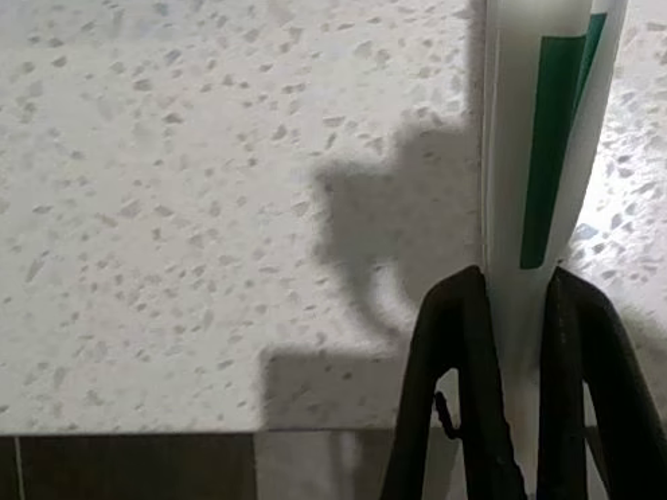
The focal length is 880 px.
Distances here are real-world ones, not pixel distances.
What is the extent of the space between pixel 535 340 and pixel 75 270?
0.174 metres

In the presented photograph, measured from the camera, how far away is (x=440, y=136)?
0.778 ft

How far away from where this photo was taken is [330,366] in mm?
246

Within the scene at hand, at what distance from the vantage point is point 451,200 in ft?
0.777

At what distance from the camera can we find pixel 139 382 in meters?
0.257

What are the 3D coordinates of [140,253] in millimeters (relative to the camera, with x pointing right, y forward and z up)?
(-53, 255, -2)

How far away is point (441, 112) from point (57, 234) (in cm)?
11.3

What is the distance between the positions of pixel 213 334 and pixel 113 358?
0.030m

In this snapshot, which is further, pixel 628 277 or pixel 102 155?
pixel 102 155

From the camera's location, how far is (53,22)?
257 millimetres

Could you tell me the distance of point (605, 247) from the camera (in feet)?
0.751

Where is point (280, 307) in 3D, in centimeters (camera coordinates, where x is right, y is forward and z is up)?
(-1.4, 24.8, -1.6)

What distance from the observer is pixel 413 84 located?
23.8 cm

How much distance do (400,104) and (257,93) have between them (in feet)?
0.127

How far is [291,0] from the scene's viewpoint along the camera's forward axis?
9.59 inches

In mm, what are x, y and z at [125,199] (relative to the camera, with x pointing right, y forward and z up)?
(-56, 255, 13)

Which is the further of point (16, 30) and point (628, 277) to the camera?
point (16, 30)

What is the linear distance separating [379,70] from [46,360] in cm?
12.6

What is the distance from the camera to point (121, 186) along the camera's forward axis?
25.6 cm

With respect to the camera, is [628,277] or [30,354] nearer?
[628,277]
